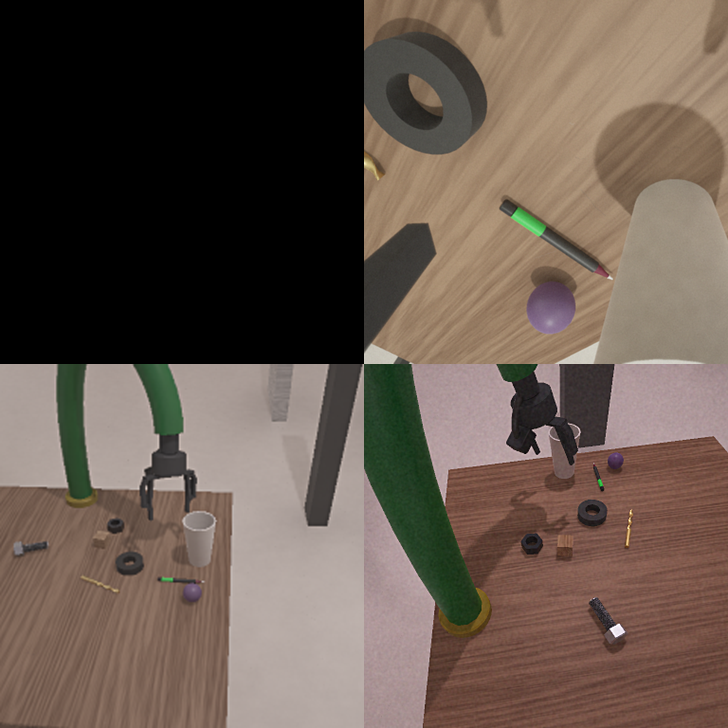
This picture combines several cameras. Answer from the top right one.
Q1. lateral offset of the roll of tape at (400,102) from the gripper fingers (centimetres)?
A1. Roughly 10.9 centimetres left for the roll of tape at (400,102).

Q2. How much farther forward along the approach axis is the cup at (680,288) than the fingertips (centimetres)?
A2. Still 1.7 centimetres.

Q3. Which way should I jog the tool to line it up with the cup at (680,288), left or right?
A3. Going by the photo, right.

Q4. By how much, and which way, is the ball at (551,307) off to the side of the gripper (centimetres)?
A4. Something like 3.1 centimetres left.

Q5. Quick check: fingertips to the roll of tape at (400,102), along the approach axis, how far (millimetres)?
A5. About 109 millimetres along the axis.

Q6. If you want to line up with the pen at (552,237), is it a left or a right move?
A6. Left, I think.

